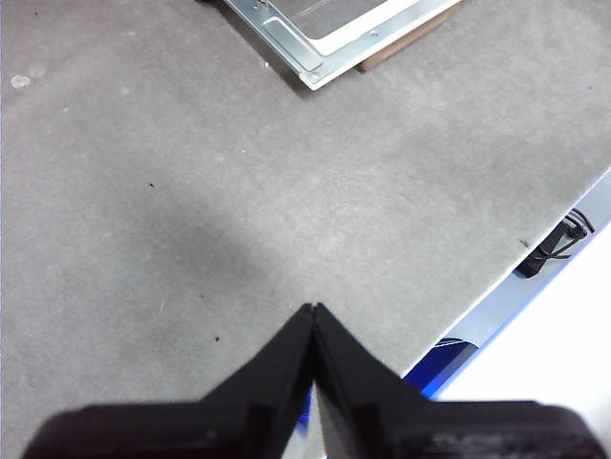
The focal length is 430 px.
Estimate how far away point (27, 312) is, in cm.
32.9
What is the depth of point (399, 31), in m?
0.407
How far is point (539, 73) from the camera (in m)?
0.460
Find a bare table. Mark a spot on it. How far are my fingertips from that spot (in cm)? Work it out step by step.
Where the fingertips would meet: at (316, 334), depth ≈ 12.3 cm
Bare table: at (192, 191), depth ≈ 37.7 cm
Ahead = object depth - fingertip depth = 37.7 - 12.3 = 25.4 cm
Right of the fingertips ≈ -10.6 cm
Down from the fingertips ≈ -6.3 cm
Distance = √(ahead² + right² + down²) = √(25.4² + (-10.6)² + (-6.3)²) = 28.2 cm
